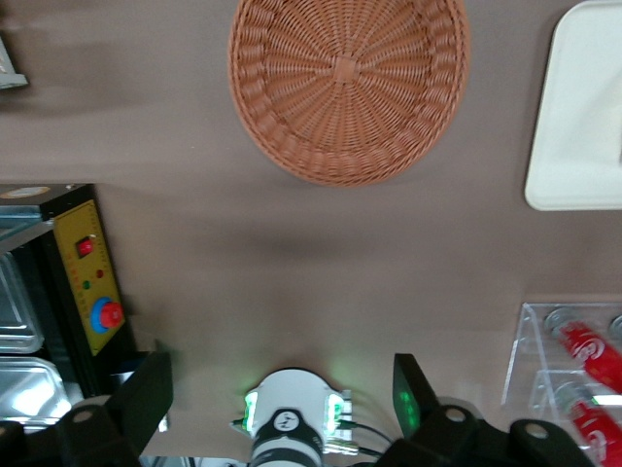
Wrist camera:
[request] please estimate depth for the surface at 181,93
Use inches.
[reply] 21.0 inches.
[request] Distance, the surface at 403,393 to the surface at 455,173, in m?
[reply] 0.483 meters.
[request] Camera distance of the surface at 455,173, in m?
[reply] 0.554 meters.
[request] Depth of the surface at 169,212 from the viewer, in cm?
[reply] 60.5 centimeters.
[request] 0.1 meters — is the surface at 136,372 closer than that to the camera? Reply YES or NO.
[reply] NO.
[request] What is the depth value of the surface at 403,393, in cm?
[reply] 13.0 centimeters.
